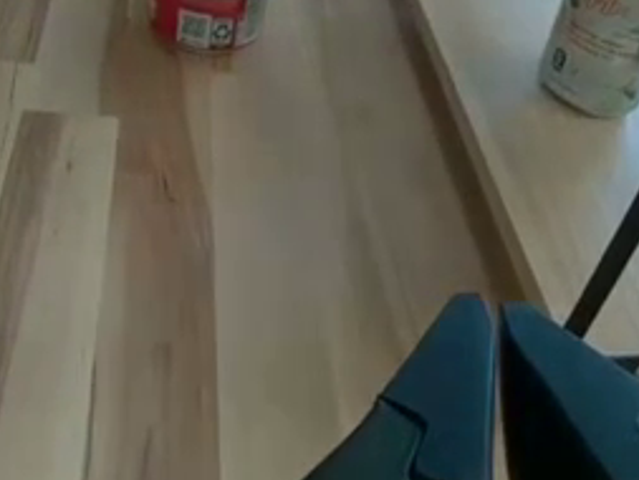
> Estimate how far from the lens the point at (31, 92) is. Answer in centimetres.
42.3 centimeters
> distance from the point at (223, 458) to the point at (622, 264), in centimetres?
15.0 centimeters
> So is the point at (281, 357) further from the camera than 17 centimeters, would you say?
yes
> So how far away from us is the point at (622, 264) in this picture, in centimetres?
25.1 centimeters
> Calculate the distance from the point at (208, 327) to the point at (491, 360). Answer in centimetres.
25.7 centimeters
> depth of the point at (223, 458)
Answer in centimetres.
29.2 centimeters
